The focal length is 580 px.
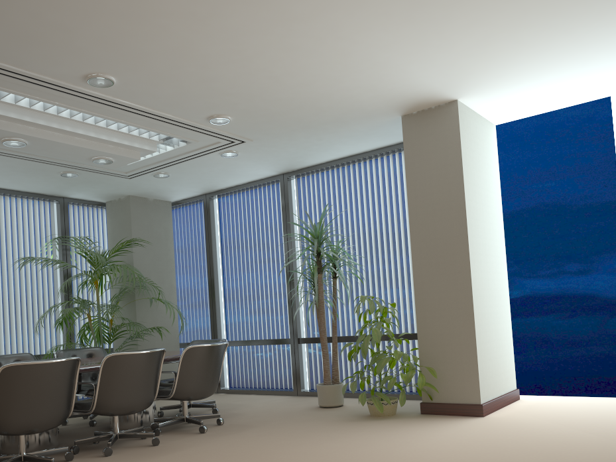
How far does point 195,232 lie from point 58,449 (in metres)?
5.13

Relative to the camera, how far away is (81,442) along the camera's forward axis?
4.85 m

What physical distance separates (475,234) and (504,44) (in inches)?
71.6

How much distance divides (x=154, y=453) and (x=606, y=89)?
17.6 feet

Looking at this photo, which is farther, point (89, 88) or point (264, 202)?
point (264, 202)

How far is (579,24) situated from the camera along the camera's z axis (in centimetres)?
449

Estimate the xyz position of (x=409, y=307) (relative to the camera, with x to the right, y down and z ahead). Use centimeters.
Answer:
(121, 92, 694)

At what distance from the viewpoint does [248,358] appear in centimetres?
847

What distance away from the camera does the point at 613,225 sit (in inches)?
1154

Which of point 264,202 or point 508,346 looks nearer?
point 508,346

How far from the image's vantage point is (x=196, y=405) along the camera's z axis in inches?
262

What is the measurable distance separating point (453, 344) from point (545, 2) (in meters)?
3.01

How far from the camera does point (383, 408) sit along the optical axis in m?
5.69

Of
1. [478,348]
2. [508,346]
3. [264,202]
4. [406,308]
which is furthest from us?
[264,202]

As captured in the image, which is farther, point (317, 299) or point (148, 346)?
point (148, 346)

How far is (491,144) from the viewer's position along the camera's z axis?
6.50 m

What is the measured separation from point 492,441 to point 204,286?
572cm

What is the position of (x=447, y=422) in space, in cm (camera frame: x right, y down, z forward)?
(127, 175, 520)

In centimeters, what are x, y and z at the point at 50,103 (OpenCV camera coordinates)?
(-223, -110, 517)

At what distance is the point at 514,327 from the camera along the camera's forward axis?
3002 centimetres

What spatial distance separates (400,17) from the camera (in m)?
4.20

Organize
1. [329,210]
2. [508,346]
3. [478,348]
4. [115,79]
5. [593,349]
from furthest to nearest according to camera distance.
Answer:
[593,349], [329,210], [508,346], [478,348], [115,79]

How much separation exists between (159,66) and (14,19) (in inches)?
42.4
